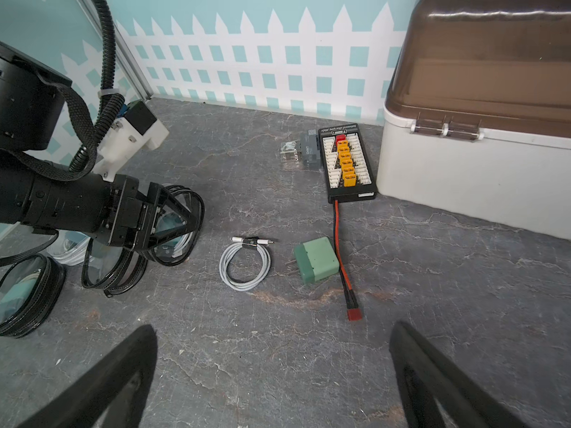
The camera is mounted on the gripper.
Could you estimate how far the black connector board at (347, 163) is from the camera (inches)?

14.2

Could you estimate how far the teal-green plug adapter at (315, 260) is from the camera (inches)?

11.2

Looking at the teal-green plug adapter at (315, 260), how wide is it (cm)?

4.7

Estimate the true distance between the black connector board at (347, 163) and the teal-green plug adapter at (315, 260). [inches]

6.1

